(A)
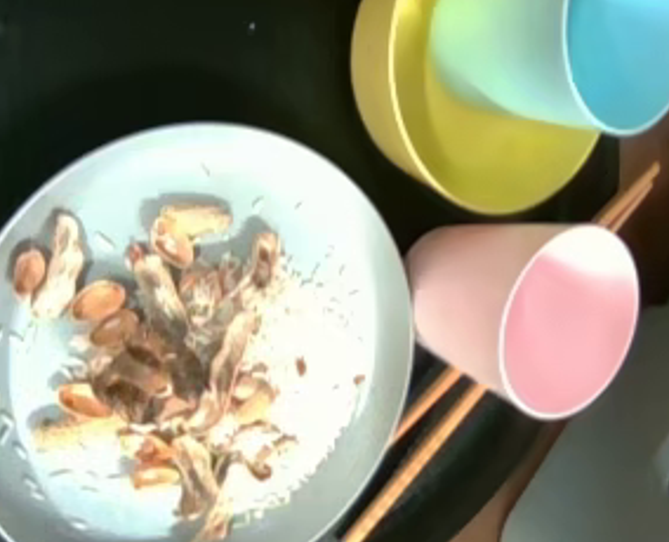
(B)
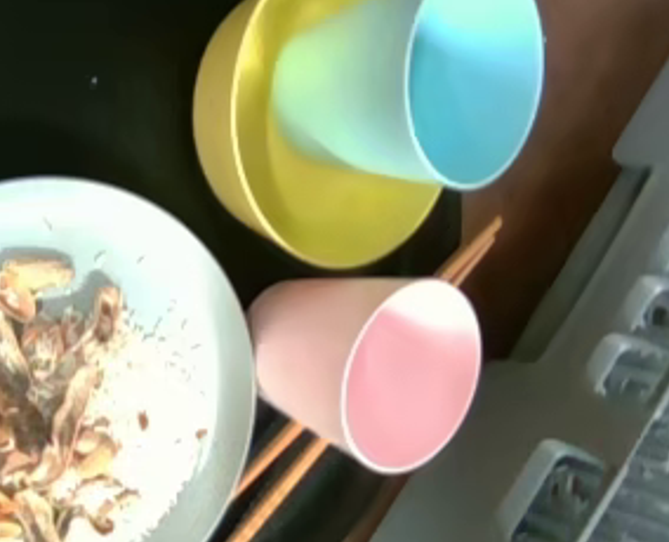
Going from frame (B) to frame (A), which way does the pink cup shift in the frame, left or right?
Right.
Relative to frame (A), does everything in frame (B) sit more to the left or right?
Left.
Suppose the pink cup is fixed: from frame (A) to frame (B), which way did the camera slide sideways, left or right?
Right.
